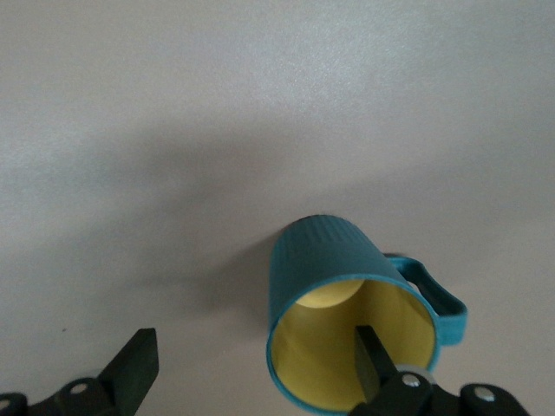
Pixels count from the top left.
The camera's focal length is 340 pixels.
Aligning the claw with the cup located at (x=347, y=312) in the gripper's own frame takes 2.4 in to the right and 0.9 in down.
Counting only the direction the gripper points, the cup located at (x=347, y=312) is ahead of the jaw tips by 2.9 in.
